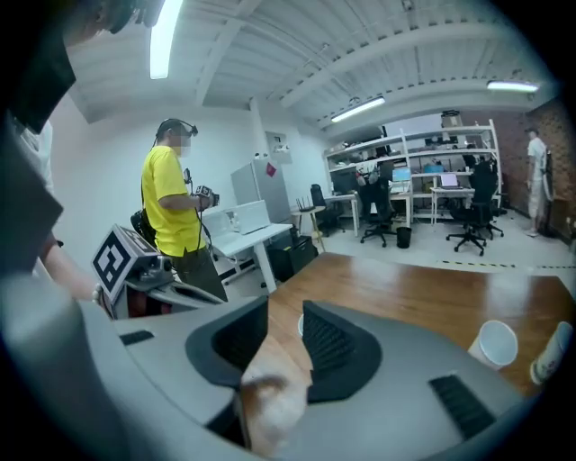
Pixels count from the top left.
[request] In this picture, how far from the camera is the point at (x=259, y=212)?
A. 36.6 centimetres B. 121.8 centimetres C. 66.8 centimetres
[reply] B
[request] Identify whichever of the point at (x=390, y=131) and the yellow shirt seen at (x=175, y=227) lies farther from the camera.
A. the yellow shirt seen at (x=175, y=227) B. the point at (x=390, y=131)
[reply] B
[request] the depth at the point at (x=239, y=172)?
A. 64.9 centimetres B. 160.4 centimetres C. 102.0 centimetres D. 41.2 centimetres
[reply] B
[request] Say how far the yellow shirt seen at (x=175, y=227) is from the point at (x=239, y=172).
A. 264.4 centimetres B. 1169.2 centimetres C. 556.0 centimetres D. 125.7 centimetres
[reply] D
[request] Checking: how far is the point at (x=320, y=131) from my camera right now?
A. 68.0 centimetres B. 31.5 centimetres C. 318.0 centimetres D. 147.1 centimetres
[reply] C
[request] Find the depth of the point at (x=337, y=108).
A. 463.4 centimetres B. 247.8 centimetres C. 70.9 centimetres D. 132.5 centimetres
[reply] B
